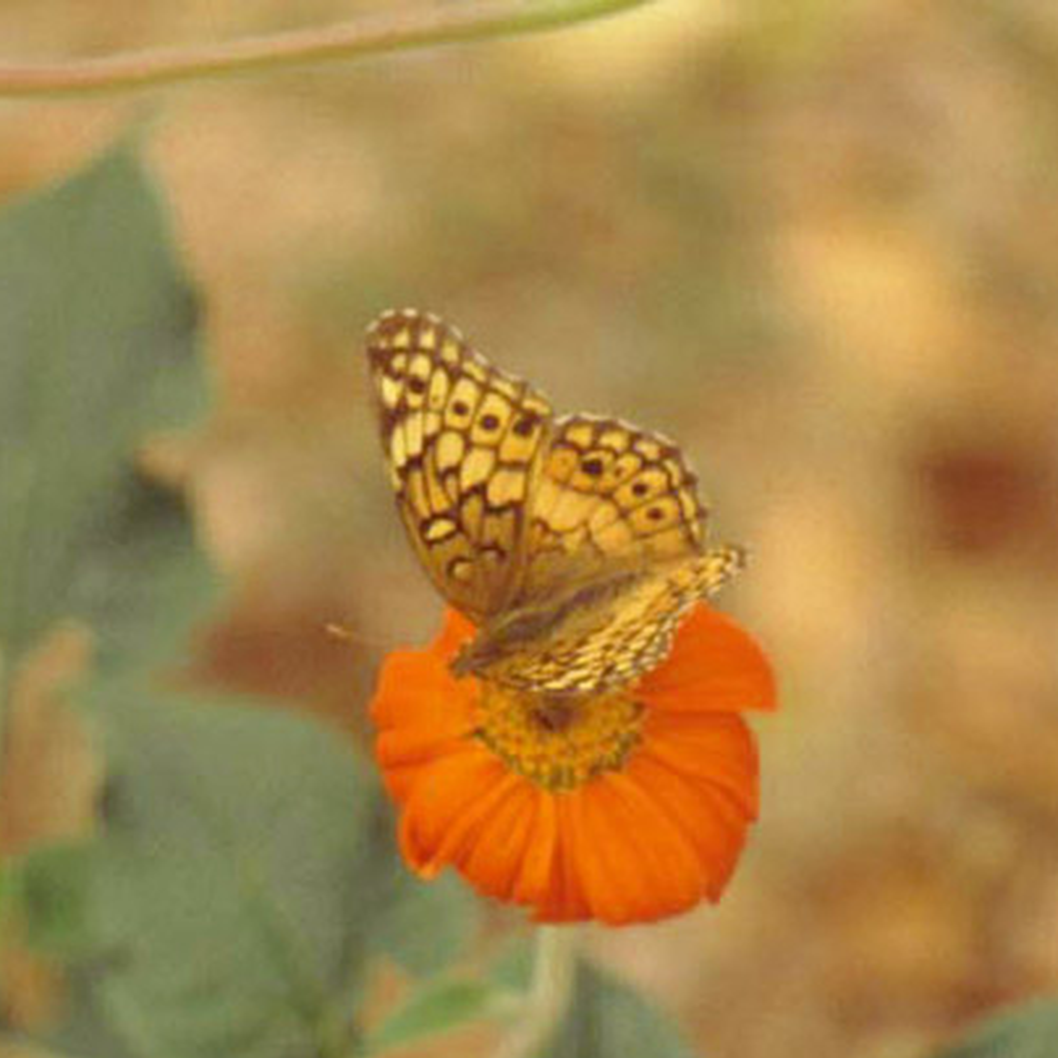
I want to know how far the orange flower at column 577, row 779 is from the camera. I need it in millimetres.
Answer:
585 millimetres.
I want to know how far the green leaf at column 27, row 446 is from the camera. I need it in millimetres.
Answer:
764 millimetres.
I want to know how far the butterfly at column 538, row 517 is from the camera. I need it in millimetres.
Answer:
609 millimetres.
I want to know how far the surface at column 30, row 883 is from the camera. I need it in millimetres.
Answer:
771 millimetres.
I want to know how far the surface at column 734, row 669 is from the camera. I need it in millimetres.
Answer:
587 millimetres.
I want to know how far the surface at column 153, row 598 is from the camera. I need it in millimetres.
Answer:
761 millimetres.
